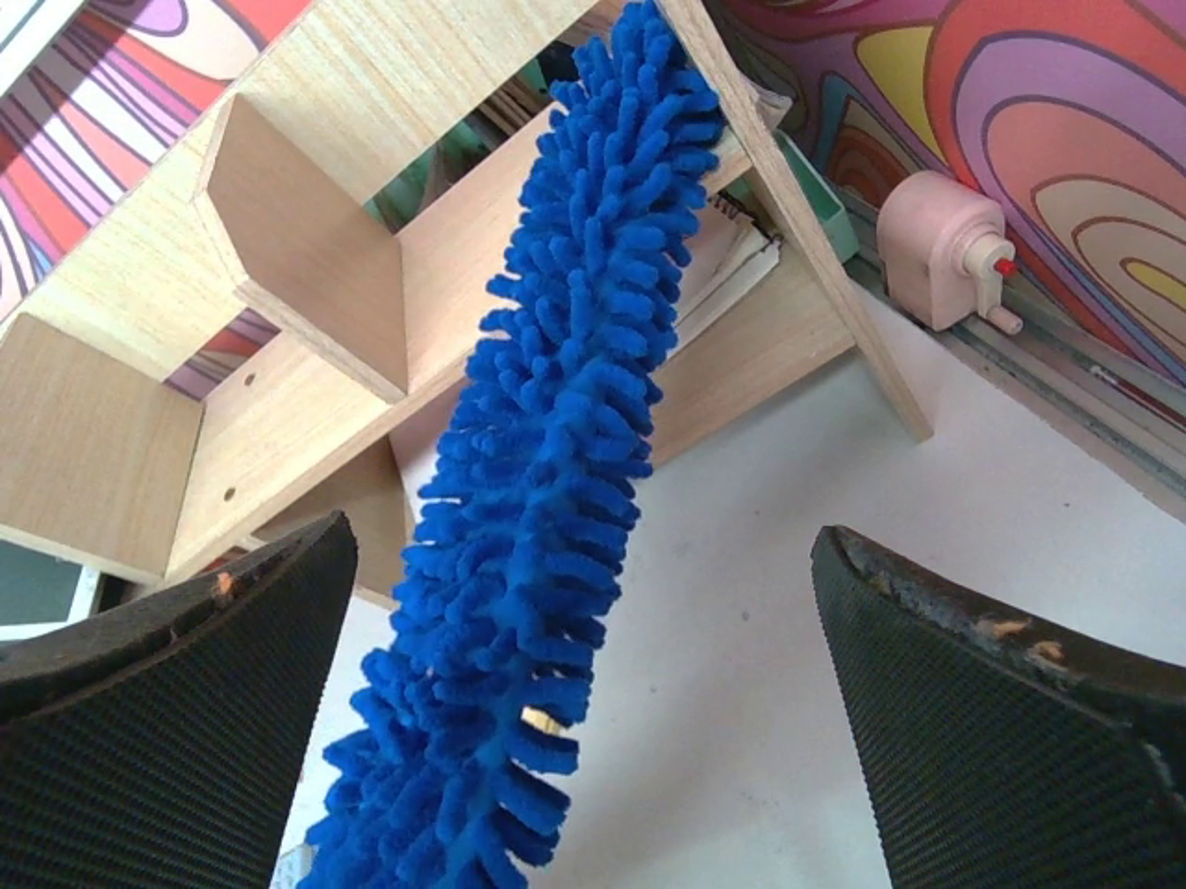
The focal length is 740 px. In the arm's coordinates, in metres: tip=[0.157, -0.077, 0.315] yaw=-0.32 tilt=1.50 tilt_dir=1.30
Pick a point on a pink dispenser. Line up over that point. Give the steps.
Pink dispenser: pixel (946, 250)
Where the gripper would land: (945, 790)
Gap right in the picture ≈ 0.086 m
Gap up in the picture ≈ 0.285 m
Picture right, in the arm's axes = (cos(yaw), sin(yaw)) = (cos(-0.32), sin(-0.32)) = (0.949, -0.315)
Picture up, in the arm's axes = (-sin(yaw), cos(yaw)) = (0.315, 0.949)
Move = gap right * picture right + gap up * picture up = 0.086 * (0.949, -0.315) + 0.285 * (0.315, 0.949) = (0.171, 0.243) m
Target = tip + move = (0.157, -0.077) + (0.171, 0.243) = (0.328, 0.166) m
Length of the move = sqrt(0.171^2 + 0.243^2) = 0.297 m
Lined up already (within 0.02 m)? 0.297 >= 0.02, so no
